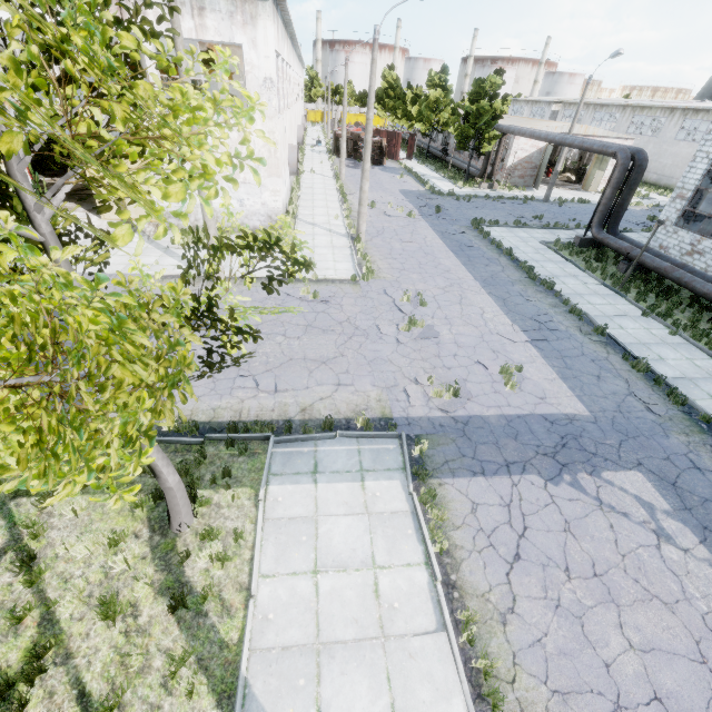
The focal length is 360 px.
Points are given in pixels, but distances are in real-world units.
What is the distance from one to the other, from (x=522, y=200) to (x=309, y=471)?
3310 centimetres

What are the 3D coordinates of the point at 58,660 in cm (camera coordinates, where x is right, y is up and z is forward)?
(-417, -426, 498)

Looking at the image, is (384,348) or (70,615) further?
(384,348)

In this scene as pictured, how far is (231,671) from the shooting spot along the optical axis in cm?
502

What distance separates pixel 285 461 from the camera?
790cm

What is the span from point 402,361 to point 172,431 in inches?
260

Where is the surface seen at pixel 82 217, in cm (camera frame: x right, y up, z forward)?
(-1438, 729, 1875)

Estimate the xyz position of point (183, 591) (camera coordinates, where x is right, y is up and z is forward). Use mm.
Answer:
(-2694, -3664, 5543)

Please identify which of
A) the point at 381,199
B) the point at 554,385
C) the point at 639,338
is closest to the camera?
the point at 554,385

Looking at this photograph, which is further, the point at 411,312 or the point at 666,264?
the point at 666,264

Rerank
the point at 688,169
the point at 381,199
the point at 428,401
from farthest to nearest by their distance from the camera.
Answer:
the point at 381,199
the point at 688,169
the point at 428,401

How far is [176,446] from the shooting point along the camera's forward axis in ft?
26.3

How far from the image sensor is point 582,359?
1197 cm

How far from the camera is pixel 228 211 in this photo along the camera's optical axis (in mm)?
4820

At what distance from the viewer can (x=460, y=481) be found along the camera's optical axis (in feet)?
25.6

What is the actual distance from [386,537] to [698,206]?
88.8 ft

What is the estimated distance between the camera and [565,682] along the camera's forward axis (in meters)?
5.18

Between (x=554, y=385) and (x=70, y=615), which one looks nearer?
(x=70, y=615)

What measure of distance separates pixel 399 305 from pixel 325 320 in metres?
3.19

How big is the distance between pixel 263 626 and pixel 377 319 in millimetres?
9714

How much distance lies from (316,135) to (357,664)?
75.0m

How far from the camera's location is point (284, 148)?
21.2m

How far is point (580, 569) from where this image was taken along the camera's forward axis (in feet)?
21.2
